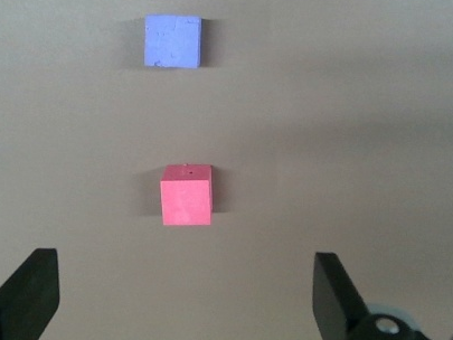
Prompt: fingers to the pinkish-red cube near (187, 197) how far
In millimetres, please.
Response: The fingertips are 371 millimeters from the pinkish-red cube near (187, 197).

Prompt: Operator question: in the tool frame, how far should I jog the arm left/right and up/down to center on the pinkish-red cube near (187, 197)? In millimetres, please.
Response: The alignment correction needed for the pinkish-red cube near (187, 197) in the tool frame is 23 millimeters left and 73 millimeters down.

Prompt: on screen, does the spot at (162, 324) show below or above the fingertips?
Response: In the picture, the spot at (162, 324) is below the fingertips.

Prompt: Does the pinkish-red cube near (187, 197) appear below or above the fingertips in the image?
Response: In the image, the pinkish-red cube near (187, 197) is above the fingertips.

